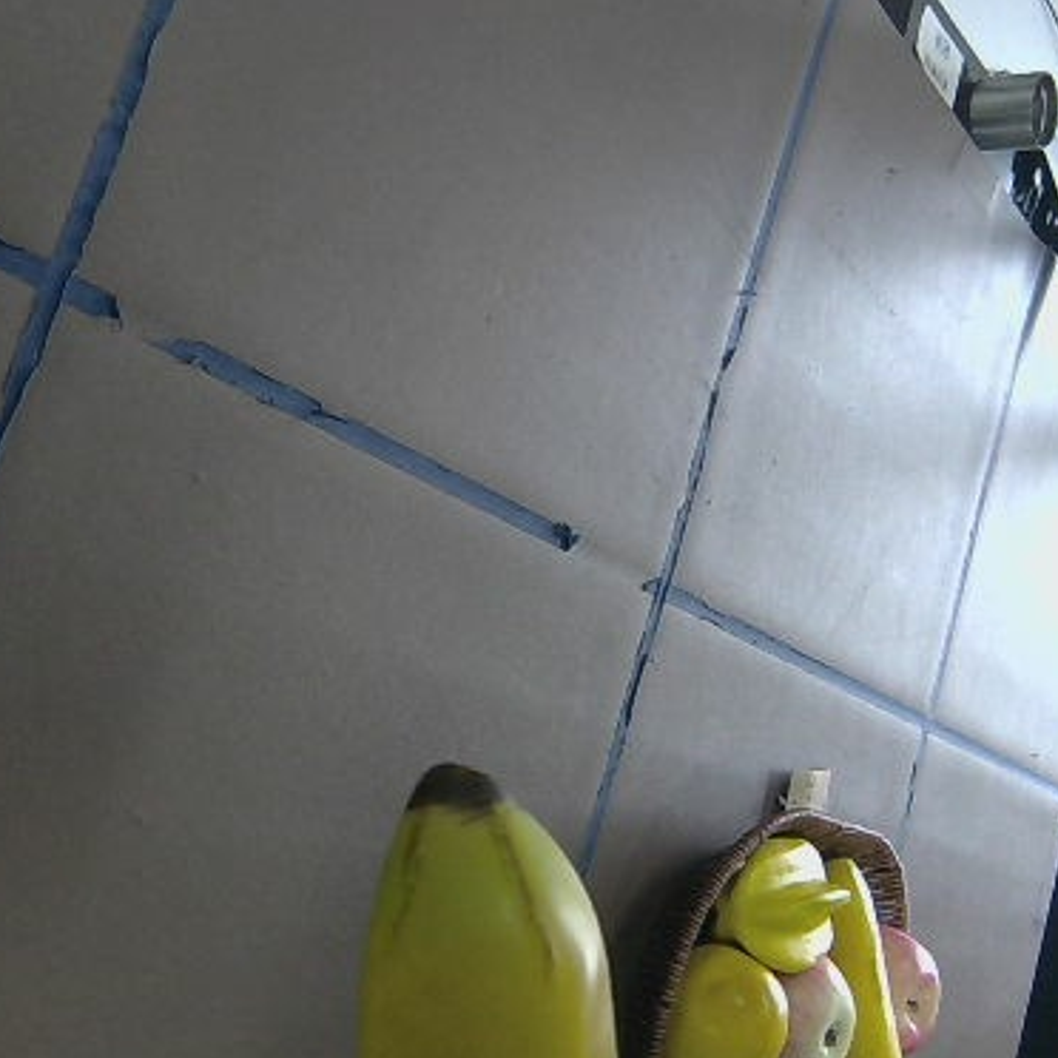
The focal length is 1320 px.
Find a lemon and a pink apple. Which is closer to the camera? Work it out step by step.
Lemon: pixel (729, 1025), depth ≈ 68.9 cm
Pink apple: pixel (911, 974), depth ≈ 83.2 cm
Compare the depths: 68.9 < 83.2
Answer: lemon
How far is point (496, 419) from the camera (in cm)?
60.1
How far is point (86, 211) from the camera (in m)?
0.437
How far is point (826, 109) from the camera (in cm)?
79.4
